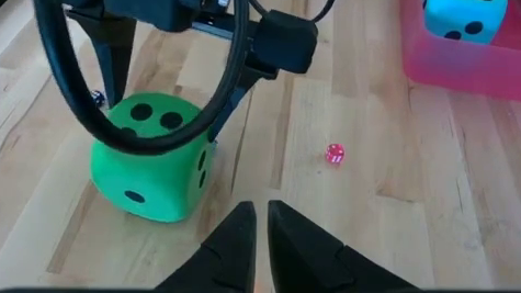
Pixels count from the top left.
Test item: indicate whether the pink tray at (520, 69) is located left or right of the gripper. right
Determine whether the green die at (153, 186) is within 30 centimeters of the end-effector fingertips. yes
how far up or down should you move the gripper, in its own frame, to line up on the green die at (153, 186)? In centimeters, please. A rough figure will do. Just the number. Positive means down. 5
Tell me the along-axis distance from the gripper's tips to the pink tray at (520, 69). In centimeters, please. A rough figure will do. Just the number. 28
